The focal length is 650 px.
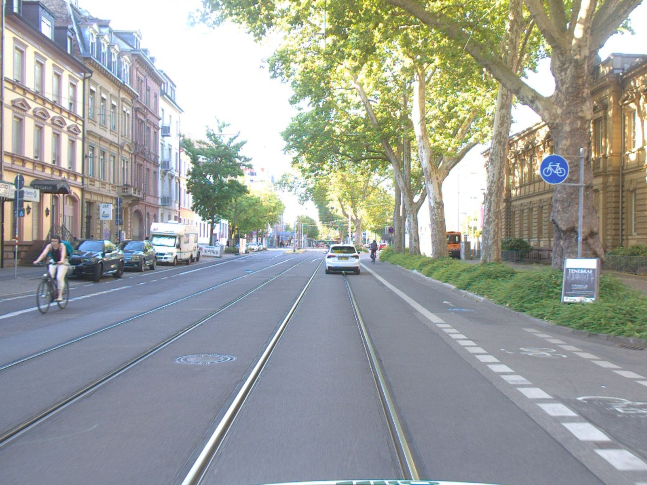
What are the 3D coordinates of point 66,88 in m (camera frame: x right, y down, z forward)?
(-15.95, -9.11, 41.29)

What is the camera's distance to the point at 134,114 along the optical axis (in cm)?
5559

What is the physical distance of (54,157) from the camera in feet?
132

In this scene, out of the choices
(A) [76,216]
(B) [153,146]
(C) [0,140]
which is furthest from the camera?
(B) [153,146]

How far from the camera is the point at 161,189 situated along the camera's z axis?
66848 millimetres

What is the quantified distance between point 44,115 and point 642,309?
34841mm

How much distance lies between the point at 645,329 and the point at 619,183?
88.7 feet

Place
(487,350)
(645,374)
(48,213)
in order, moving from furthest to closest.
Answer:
(48,213), (487,350), (645,374)

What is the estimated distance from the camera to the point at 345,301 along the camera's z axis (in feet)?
56.6

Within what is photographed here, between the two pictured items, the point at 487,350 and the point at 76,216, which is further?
the point at 76,216

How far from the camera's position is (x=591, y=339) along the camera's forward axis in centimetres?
1105

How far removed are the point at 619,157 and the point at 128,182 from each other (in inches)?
1466

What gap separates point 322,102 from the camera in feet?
172

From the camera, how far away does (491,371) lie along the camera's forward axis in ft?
25.7

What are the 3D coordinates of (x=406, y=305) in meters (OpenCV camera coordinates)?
(2.08, 1.51, 16.28)

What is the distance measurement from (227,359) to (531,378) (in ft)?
12.7

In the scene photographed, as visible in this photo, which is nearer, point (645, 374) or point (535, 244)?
point (645, 374)

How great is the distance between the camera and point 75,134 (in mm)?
42564

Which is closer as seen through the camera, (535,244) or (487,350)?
(487,350)

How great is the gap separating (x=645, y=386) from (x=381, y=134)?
35.2 meters

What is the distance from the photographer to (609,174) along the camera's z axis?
35760mm

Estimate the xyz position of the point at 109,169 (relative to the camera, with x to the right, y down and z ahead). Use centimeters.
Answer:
(-1595, -518, 4955)

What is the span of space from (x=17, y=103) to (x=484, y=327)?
30.2 m
